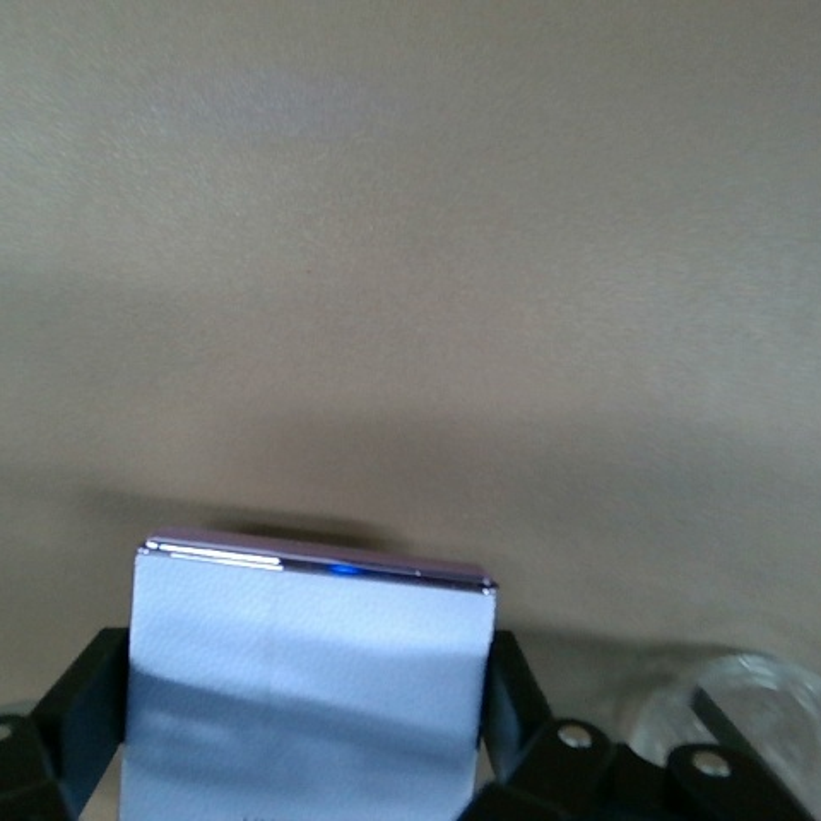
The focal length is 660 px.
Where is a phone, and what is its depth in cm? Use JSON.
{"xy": [305, 676], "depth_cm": 13.2}
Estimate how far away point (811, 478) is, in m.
0.17
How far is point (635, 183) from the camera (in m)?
0.16
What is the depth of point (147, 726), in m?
0.13
